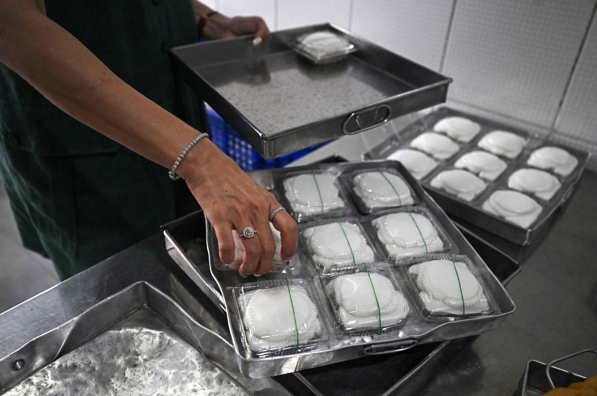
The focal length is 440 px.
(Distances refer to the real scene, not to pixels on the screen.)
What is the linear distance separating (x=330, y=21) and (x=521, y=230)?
1357 millimetres

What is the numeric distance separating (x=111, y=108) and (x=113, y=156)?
0.51 meters

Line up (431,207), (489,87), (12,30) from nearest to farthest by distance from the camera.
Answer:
(12,30) → (431,207) → (489,87)

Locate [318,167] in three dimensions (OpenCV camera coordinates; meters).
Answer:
(0.06, -0.09, 1.29)

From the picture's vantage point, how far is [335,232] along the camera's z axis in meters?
1.06

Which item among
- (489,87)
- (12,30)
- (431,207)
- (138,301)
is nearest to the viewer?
(12,30)

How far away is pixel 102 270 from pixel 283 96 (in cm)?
68

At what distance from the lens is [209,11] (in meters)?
1.59

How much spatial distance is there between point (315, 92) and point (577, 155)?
0.91 meters

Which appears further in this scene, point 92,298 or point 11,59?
point 92,298

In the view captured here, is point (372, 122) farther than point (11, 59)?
Yes

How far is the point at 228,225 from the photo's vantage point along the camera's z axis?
84cm

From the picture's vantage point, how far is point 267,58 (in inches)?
59.4

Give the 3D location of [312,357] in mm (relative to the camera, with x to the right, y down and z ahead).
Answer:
(26, 284, 788)

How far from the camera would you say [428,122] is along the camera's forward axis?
1674 millimetres

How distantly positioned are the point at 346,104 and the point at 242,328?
0.71 metres

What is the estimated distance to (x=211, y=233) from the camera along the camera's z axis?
1.04 meters

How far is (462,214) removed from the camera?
1.29 meters

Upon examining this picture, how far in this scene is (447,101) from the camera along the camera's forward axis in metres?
1.86

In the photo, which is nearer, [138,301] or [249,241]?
[249,241]

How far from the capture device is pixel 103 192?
1367 millimetres

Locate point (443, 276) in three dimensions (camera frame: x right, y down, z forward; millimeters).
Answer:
(314, 171, 957)

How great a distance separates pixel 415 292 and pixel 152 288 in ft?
1.89
